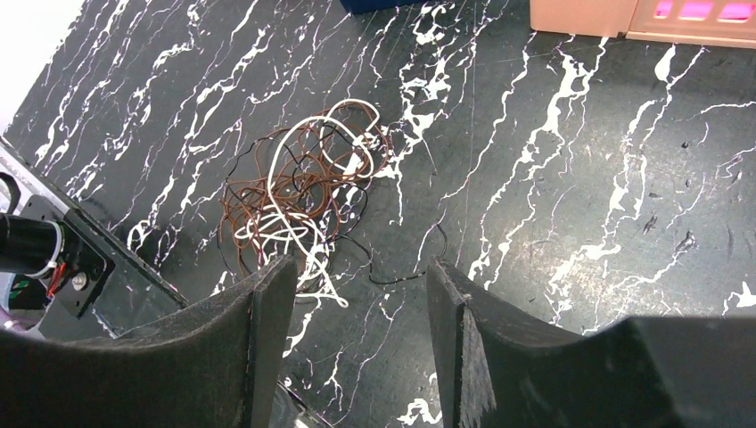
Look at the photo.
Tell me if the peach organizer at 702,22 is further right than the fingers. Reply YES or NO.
YES

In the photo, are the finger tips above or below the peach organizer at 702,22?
below

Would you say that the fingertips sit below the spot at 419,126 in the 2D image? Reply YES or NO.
YES

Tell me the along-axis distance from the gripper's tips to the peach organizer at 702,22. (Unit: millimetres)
167

